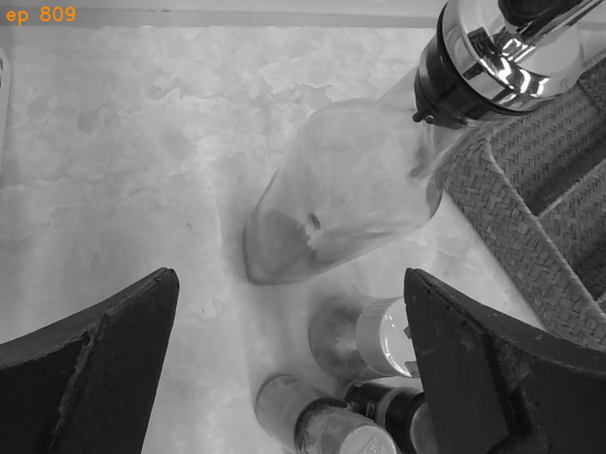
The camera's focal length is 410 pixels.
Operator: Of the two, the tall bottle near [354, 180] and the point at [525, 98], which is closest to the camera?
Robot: The point at [525, 98].
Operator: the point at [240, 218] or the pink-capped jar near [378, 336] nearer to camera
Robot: The pink-capped jar near [378, 336].
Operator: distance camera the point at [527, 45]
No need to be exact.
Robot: 9 centimeters.
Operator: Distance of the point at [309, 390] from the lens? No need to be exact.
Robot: 24 centimeters.
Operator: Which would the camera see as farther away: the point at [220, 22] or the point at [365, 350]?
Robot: The point at [220, 22].
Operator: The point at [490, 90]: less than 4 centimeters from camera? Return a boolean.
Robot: False
